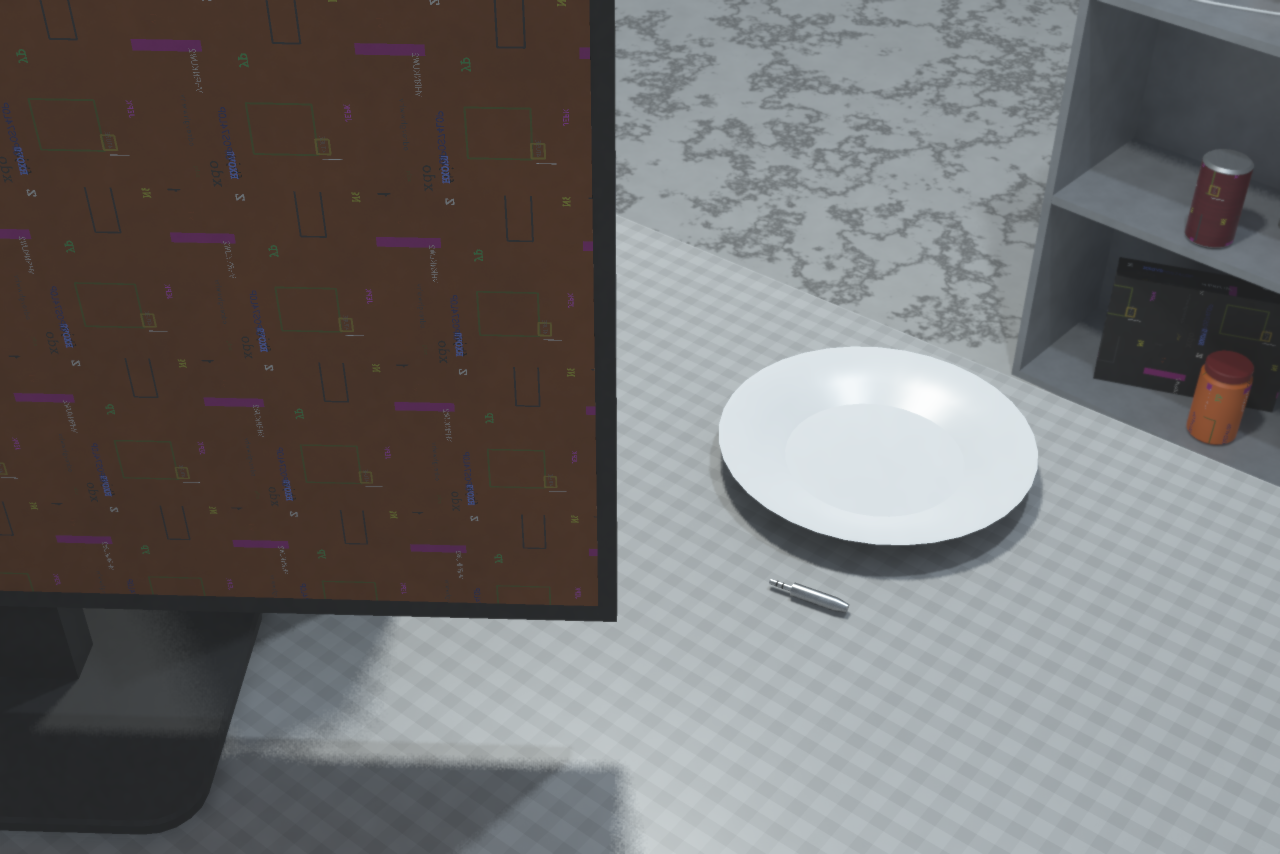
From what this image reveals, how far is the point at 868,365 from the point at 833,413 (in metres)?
0.05

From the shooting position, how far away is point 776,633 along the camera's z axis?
874mm

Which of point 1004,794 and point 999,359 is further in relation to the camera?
point 999,359

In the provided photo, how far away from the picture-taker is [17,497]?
2.432ft

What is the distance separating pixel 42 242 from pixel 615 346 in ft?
0.78

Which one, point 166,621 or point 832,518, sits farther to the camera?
point 832,518

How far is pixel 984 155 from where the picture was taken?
3.07 m

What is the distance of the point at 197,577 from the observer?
0.77 m

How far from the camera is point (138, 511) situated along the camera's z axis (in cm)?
74.4

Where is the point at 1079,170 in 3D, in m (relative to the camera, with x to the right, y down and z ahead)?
(0.641, -0.374, 2.340)

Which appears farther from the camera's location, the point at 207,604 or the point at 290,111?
the point at 207,604

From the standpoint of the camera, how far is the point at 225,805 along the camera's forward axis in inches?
30.72

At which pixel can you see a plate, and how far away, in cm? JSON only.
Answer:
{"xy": [878, 445], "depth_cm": 99.7}

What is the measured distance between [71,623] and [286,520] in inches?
6.19

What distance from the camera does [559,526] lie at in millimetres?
742

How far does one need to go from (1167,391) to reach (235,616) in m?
1.90

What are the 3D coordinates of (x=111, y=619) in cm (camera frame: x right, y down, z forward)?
(-28.5, 10.4, 86.5)

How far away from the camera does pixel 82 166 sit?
2.075ft
